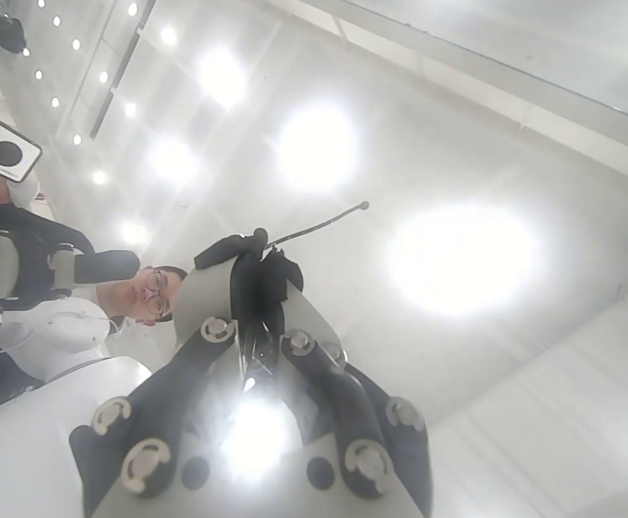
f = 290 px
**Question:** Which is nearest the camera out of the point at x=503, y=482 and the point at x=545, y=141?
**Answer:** The point at x=503, y=482.

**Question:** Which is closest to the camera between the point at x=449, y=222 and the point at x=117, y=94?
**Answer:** The point at x=449, y=222.

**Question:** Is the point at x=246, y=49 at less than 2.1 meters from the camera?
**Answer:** No.

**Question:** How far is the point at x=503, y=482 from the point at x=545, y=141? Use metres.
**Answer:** 2.30 meters.

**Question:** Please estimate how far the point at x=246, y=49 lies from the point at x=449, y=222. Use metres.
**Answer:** 3.15 meters.

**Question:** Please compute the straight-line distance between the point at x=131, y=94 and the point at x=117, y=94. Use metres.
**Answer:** 0.34 meters.

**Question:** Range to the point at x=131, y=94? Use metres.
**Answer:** 4.45 meters.

